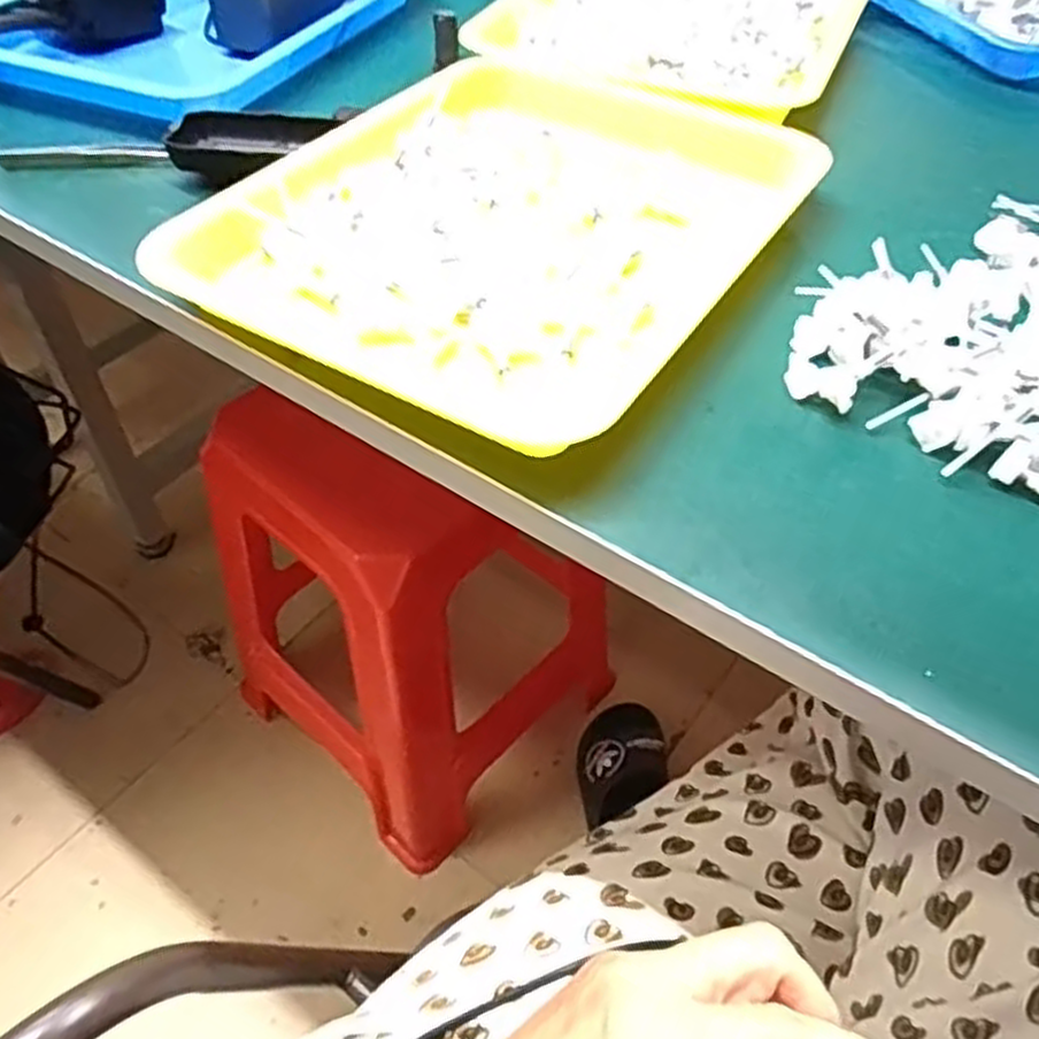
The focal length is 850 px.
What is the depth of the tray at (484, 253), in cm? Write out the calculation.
Edges: (137, 266), (832, 158)
Physical span ~ 39.1 cm
Span in the image = sqrt((832 - 137)**2 + (266 - 158)**2) = 703 px
Distance = focal length * physical span / span in the image = 850 * 39.1 / 703 = 47.3 cm
